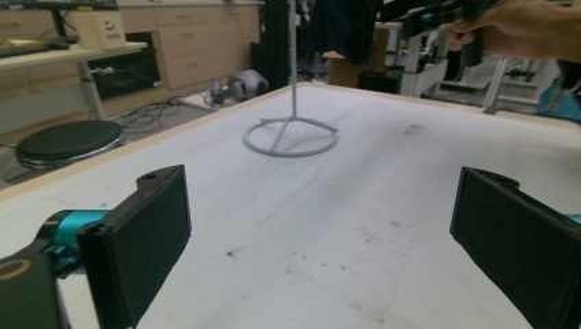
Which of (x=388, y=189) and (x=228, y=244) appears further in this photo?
(x=388, y=189)

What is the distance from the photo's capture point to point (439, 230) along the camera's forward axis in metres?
0.26

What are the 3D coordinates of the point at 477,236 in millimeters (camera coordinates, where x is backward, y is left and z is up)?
(-79, -50, -19)

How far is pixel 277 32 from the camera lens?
2.23 meters

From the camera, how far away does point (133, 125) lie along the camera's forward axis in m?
2.24

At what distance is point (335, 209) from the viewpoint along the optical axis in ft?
0.94

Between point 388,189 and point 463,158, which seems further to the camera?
point 463,158

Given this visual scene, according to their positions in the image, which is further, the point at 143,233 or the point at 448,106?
the point at 448,106

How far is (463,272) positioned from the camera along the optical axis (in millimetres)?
218

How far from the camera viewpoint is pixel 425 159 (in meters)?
0.37

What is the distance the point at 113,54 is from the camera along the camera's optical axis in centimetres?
136.8

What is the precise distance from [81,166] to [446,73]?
128.10 inches

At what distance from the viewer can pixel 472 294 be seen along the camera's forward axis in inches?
7.96

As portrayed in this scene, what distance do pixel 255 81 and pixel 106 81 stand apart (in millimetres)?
1181

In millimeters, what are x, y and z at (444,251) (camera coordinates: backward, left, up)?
(-236, -123, -70)

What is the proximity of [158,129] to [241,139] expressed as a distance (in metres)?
1.95

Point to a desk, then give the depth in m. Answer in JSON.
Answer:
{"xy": [62, 58], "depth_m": 1.187}

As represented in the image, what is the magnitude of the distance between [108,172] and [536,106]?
9.939 feet
